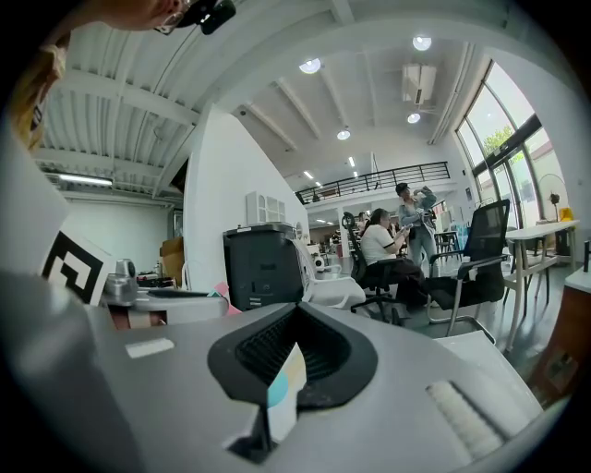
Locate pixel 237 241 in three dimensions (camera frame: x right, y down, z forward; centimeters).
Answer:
(-46.9, 5.5, 105.2)

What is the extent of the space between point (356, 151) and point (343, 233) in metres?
3.355

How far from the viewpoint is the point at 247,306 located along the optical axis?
39.82 inches

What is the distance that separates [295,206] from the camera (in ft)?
13.980

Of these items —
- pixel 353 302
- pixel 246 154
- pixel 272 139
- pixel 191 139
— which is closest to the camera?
pixel 353 302

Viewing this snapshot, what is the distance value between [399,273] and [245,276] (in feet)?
4.468

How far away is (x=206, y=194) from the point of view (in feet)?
3.133

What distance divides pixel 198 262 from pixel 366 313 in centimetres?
164.6

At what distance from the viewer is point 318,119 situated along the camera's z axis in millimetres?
4399

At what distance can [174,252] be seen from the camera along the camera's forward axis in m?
1.464

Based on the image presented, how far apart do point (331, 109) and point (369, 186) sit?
3.222m

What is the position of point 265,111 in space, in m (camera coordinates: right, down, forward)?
(-1.137, -4.448, 3.986)

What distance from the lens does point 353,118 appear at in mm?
4019

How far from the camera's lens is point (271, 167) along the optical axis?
336.5cm

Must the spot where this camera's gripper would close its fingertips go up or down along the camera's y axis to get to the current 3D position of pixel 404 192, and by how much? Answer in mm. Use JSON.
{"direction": "up", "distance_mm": 572}

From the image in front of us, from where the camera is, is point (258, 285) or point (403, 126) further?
point (403, 126)

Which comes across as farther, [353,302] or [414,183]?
[414,183]

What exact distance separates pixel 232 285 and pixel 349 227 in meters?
1.233

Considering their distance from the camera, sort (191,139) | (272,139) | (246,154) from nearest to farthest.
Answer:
(191,139) → (246,154) → (272,139)

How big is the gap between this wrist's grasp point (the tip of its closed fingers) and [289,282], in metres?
0.970

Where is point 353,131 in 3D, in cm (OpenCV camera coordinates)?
(225.9, -414.9, 463.3)

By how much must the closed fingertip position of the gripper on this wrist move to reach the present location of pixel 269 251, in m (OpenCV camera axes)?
(-0.198, 0.073, 0.899)

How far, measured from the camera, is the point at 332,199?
541.2 centimetres

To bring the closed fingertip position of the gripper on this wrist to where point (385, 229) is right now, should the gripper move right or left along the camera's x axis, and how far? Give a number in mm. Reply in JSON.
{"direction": "right", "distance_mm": 883}

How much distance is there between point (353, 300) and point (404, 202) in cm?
139.2

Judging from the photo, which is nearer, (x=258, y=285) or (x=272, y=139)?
(x=258, y=285)

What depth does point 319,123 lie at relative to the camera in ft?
14.999
